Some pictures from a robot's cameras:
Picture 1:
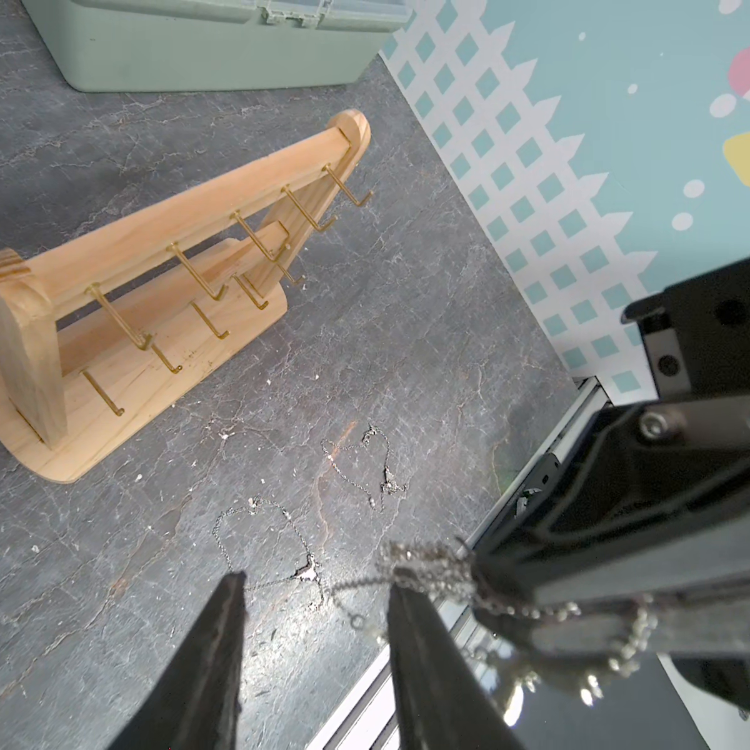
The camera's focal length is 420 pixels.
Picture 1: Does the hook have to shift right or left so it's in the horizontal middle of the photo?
Right.

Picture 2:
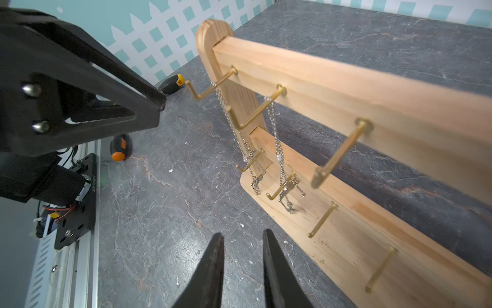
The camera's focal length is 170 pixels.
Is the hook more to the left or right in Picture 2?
Right.

